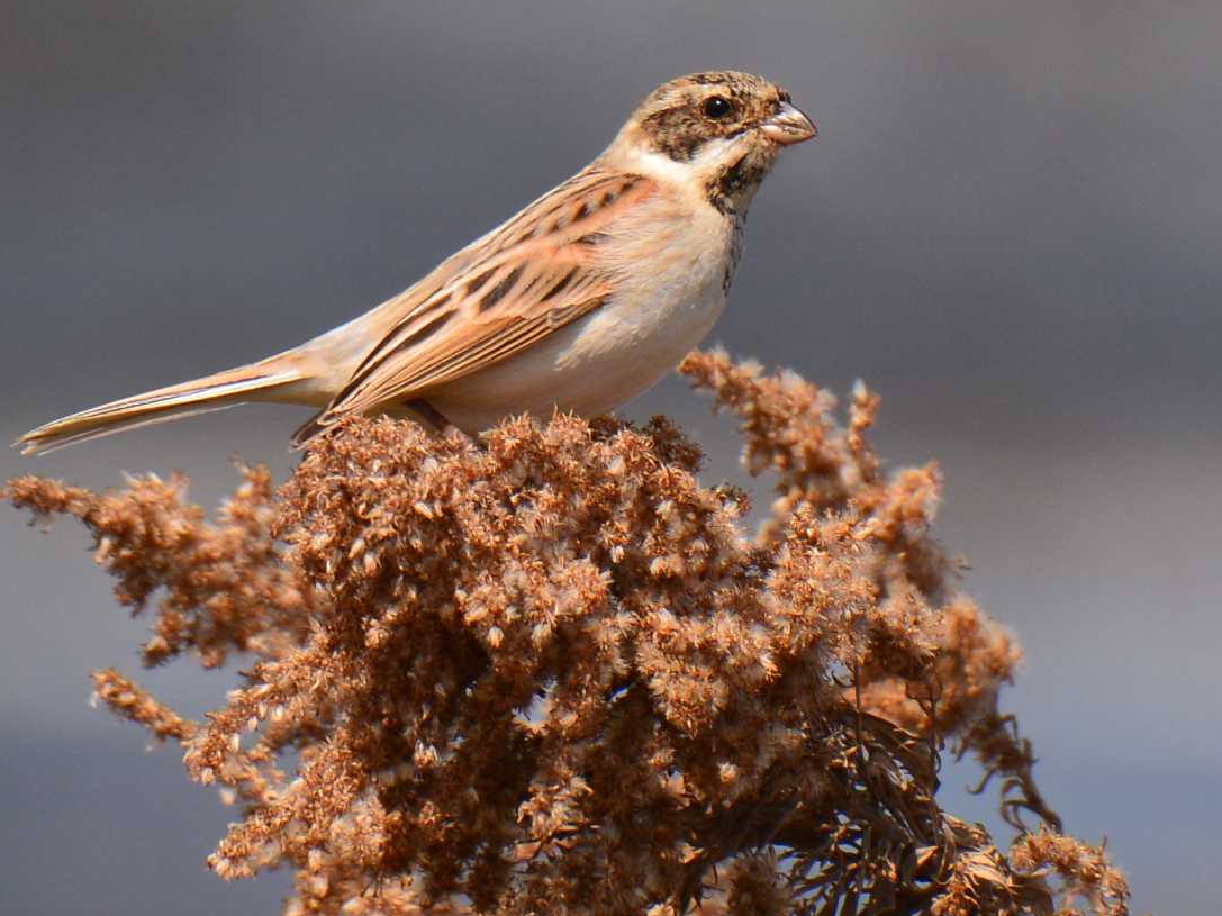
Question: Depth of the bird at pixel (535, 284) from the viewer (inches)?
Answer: Its depth is about 19.0 inches.

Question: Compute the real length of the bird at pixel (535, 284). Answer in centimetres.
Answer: About 13.8 centimetres, I think.

